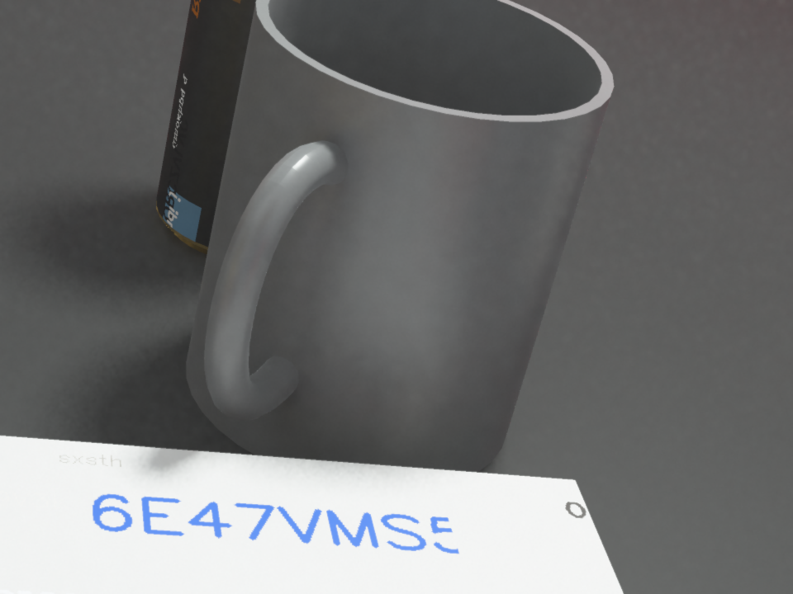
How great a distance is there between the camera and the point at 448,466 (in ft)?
1.444

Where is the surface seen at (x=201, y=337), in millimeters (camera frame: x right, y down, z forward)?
(-50, 10, 447)

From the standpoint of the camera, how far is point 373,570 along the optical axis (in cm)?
36.7

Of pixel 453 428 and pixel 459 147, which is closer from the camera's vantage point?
pixel 459 147

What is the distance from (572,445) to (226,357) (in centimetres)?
12.7

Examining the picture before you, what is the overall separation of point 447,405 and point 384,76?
0.322 ft

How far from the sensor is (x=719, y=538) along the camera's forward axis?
45.1 cm

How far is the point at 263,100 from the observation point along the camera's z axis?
1.331 feet

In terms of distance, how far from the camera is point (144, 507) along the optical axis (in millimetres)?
368

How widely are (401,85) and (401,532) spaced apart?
0.470 feet

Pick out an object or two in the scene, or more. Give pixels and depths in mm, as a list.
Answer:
- mug [391, 227]: 398 mm

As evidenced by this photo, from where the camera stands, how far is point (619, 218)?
607mm

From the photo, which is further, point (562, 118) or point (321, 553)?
point (562, 118)

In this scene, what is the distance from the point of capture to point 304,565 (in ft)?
1.191

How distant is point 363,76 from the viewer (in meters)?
0.469

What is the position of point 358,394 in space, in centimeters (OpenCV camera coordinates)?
(-0.9, 2.4, 42.0)

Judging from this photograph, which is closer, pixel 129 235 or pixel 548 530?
pixel 548 530

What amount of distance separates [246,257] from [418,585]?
7.9cm
